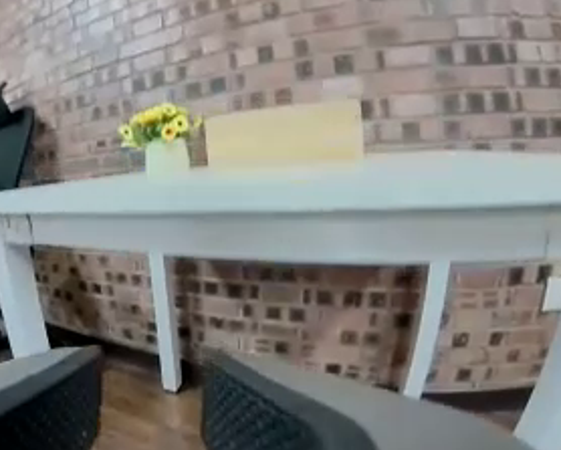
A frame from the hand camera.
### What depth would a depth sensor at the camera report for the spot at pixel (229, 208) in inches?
The spot at pixel (229, 208) is at a depth of 8.4 in.

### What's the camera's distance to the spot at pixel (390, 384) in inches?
The depth of the spot at pixel (390, 384) is 33.2 in.

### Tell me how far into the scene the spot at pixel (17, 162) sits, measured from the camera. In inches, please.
Seen from the camera, the spot at pixel (17, 162) lies at a depth of 29.2 in.

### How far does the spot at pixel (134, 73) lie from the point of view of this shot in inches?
The distance from the camera to the spot at pixel (134, 73) comes out to 30.3 in.

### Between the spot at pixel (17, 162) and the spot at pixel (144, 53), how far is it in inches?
The spot at pixel (144, 53) and the spot at pixel (17, 162) sit about 22.5 in from each other.

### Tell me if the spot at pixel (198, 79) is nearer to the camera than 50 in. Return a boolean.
True

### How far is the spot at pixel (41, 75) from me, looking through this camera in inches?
The range from the camera to the spot at pixel (41, 75) is 31.4 in.

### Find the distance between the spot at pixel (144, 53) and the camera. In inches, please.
The distance from the camera to the spot at pixel (144, 53) is 29.6 in.

